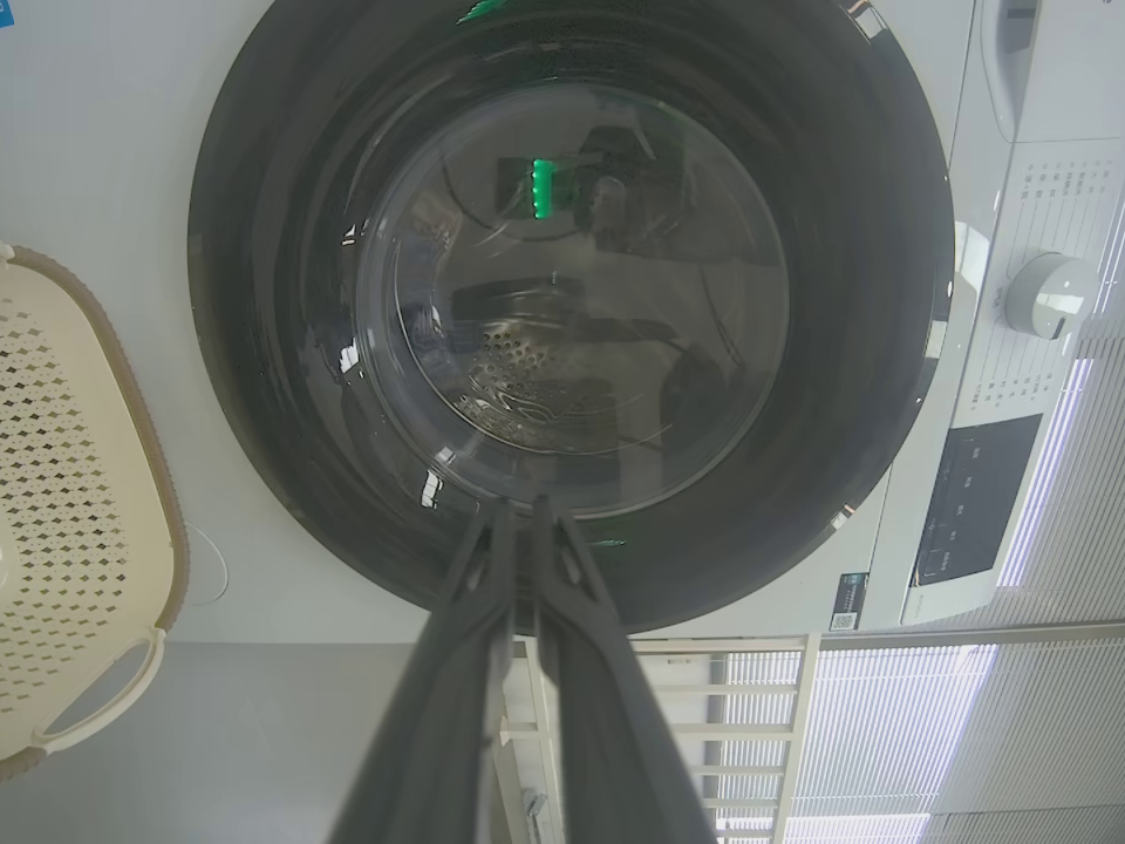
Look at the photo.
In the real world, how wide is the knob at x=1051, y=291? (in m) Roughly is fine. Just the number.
0.06

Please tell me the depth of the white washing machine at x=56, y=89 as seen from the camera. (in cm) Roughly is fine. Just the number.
35

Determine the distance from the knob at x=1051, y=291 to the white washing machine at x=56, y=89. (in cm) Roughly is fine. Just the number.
70

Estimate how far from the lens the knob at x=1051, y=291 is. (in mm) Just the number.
400

